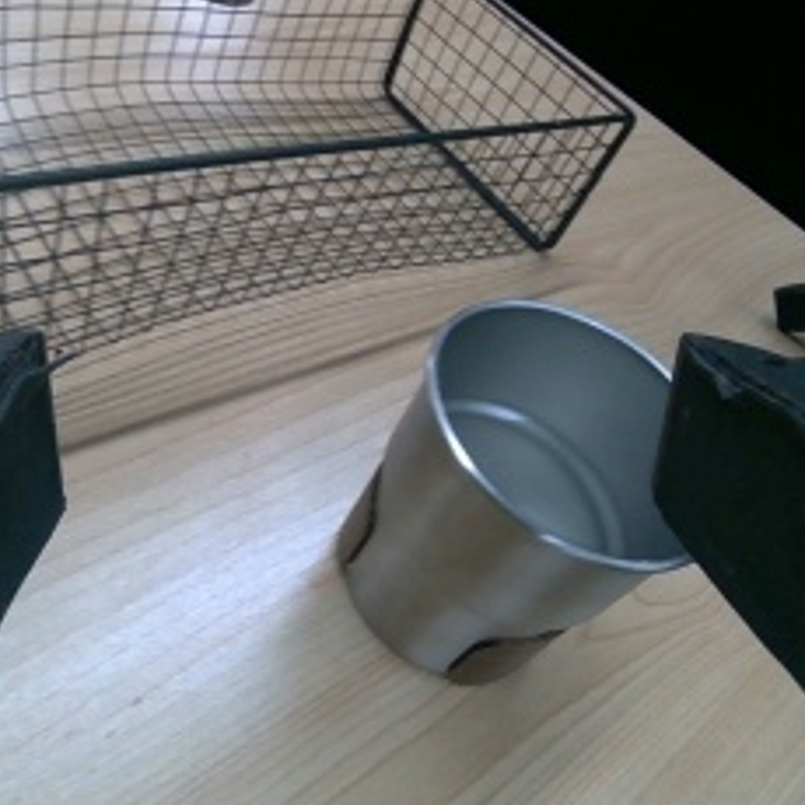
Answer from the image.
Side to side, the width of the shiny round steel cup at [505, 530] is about 7 cm.
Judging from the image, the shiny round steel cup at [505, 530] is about 10 cm long.
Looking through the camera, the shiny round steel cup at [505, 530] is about 16 cm away.
